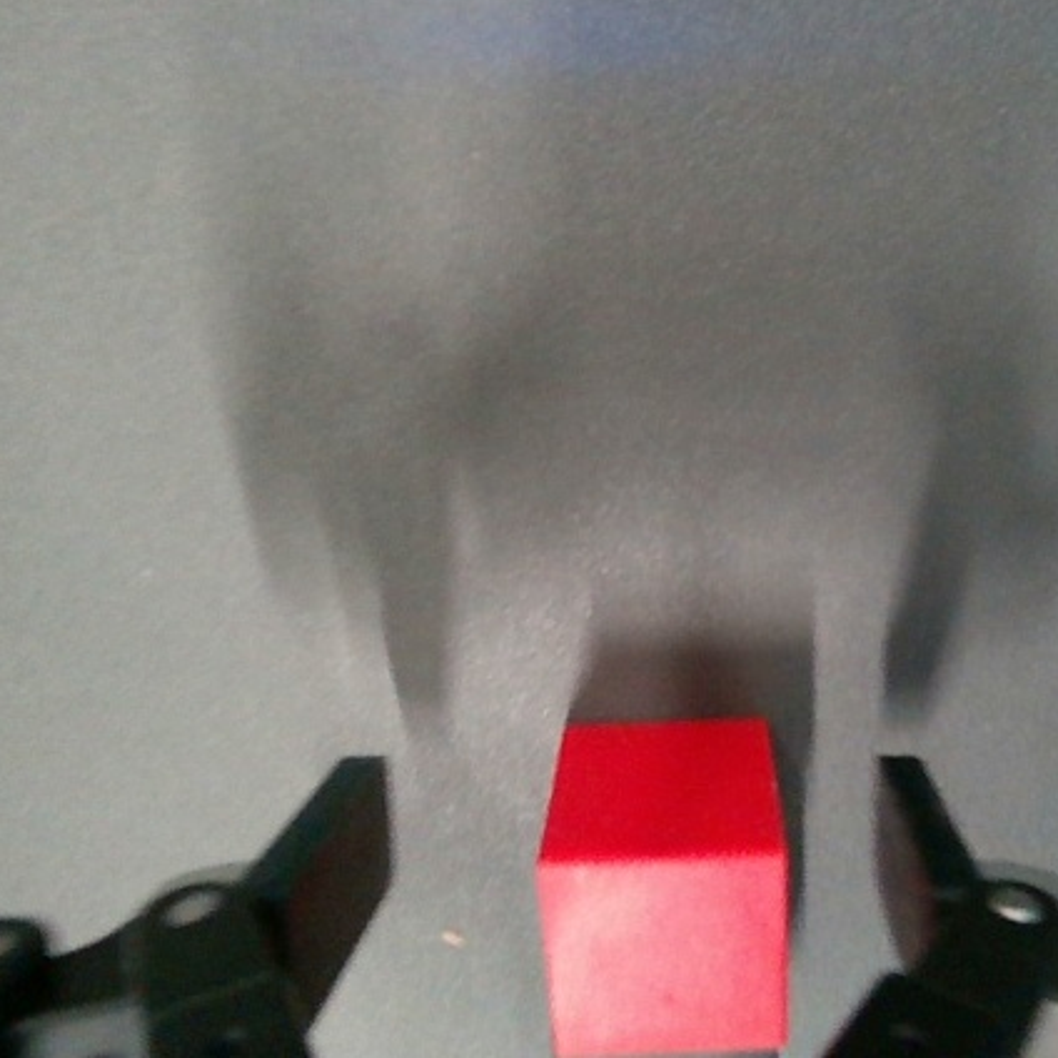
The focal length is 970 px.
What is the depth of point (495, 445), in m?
0.139
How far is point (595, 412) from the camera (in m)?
0.137
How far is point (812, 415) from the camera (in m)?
0.137
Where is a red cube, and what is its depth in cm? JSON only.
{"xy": [660, 869], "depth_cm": 12.9}
